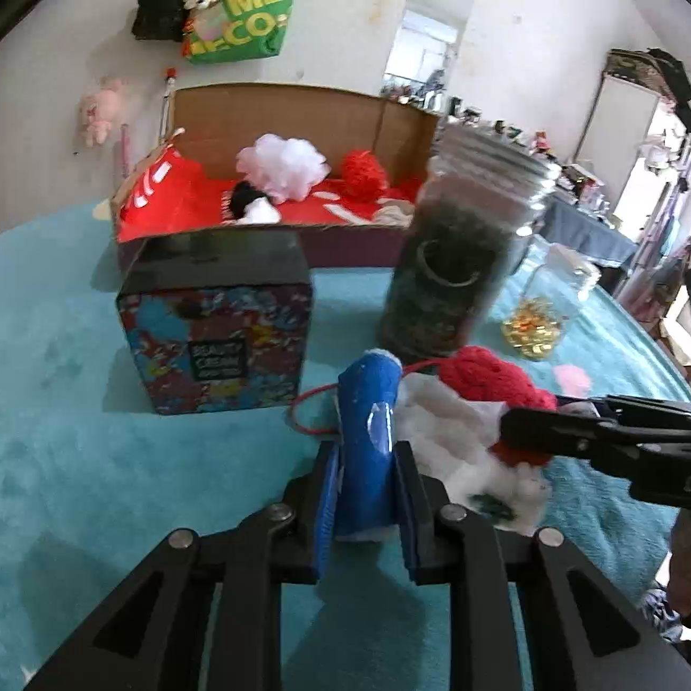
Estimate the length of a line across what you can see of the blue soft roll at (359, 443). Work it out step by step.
Real size: about 1.9 cm
Endpoints: (341, 443), (392, 445)
Size in the image = sqrt((392 - 341)^2 + (445 - 443)^2) = 51 px
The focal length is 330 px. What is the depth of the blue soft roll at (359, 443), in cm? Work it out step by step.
Depth = focal length * real size / size in the image = 330 * 1.9 / 51 = 12.3 cm
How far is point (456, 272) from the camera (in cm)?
13.8
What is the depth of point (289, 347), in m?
0.12
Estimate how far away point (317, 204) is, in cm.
32.3
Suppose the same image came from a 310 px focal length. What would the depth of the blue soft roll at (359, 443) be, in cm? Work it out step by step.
Depth = focal length * real size / size in the image = 310 * 1.9 / 51 = 11.5 cm
